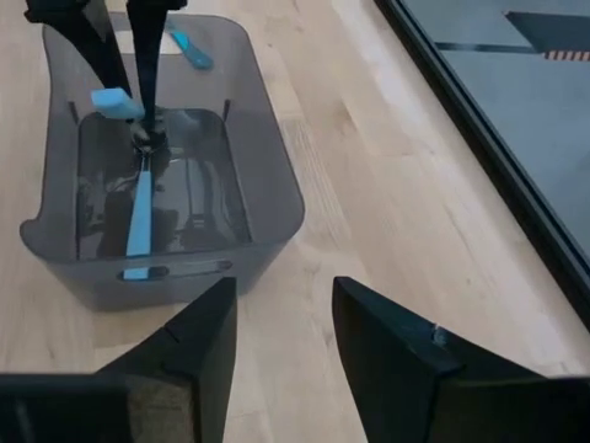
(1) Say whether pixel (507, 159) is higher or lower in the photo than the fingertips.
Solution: higher
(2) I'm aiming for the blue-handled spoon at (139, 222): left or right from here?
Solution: left
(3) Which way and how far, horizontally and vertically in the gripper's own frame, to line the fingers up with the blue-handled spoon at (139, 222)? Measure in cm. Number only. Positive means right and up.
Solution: -8.3, -3.8
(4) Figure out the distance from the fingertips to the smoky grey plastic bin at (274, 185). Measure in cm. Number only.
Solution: 13.3
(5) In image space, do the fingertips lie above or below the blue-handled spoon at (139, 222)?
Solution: below
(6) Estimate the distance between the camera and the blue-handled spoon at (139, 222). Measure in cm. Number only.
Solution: 26.9
